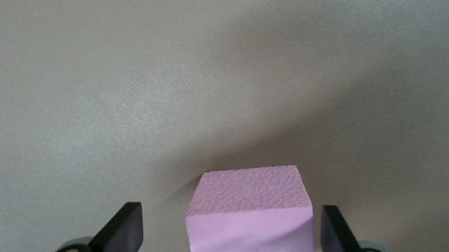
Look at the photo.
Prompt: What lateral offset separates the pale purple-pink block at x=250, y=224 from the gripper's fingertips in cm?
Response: 1.0 cm to the right

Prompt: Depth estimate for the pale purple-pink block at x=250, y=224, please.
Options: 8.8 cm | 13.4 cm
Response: 13.4 cm

